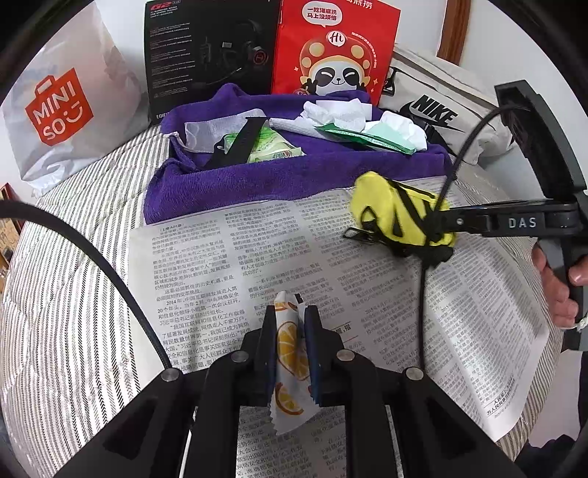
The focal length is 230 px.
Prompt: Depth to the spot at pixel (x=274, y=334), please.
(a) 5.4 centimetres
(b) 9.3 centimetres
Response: (b) 9.3 centimetres

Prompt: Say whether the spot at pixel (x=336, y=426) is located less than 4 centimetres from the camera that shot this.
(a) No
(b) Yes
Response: (a) No

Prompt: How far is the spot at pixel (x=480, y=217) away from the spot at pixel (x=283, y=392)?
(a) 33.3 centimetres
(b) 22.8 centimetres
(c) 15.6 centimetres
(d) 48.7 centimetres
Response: (c) 15.6 centimetres

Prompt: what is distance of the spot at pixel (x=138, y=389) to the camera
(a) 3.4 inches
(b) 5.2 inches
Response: (a) 3.4 inches

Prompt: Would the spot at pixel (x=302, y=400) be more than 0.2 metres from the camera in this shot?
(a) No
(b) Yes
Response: (a) No

